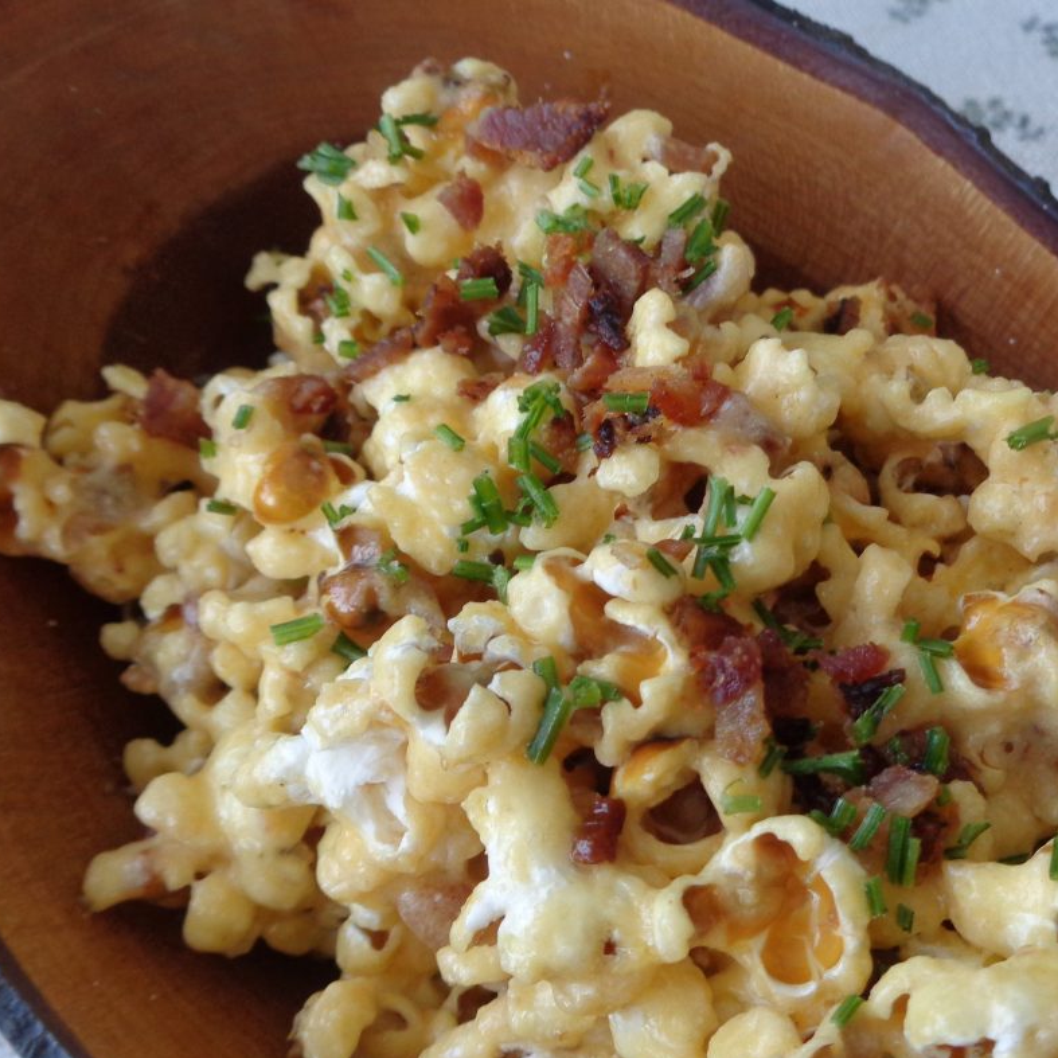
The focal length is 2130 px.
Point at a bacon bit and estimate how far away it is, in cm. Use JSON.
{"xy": [539, 129], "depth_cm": 28.8}
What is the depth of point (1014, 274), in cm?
29.5
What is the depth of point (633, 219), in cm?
28.6
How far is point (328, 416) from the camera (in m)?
0.295
